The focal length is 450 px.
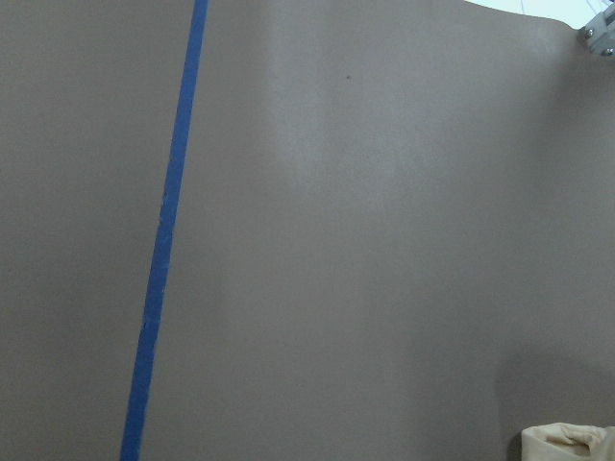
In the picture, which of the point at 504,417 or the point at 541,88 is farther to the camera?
the point at 541,88

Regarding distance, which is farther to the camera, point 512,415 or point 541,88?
point 541,88

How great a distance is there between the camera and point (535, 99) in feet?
1.31

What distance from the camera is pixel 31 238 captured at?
258 millimetres

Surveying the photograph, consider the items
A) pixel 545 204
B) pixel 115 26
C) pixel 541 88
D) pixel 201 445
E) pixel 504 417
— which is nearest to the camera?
pixel 201 445

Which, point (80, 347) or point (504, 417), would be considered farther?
point (504, 417)

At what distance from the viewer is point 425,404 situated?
0.28 metres

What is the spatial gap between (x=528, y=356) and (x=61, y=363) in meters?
0.30

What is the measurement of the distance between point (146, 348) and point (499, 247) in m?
0.26

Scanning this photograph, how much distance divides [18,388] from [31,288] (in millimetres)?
53

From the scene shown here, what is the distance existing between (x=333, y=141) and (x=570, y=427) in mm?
253

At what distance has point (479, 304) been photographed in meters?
0.32

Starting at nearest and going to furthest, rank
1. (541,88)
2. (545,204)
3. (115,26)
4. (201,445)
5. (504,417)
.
(201,445) < (504,417) < (115,26) < (545,204) < (541,88)

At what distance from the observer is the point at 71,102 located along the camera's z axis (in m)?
0.29

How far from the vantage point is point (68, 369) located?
24.2 cm

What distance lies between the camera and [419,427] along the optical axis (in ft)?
0.91

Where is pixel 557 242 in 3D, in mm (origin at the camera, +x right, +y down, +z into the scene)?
(197, 7, 353)

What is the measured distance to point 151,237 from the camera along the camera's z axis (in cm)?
27.5

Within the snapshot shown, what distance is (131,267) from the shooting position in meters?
0.27

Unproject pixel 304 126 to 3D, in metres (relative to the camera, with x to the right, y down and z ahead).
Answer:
(-0.003, -0.079, 0.329)

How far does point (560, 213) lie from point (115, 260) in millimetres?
336

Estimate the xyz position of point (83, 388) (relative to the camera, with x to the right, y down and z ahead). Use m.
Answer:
(-0.121, 0.084, 0.240)

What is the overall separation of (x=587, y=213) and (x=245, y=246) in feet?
0.94
